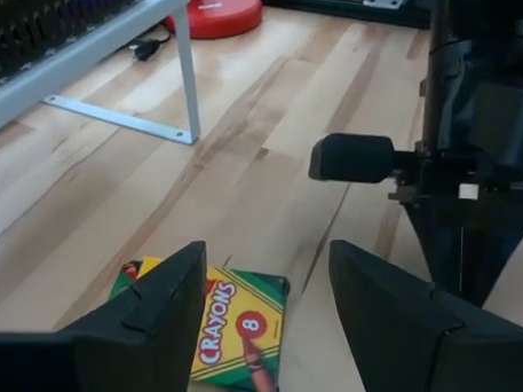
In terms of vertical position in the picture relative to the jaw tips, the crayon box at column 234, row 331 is further down.
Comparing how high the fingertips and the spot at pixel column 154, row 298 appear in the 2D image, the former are higher.
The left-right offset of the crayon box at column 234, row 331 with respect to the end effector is 12 mm to the left.
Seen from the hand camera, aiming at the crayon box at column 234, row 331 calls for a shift down.
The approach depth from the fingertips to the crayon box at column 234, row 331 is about 77 mm.
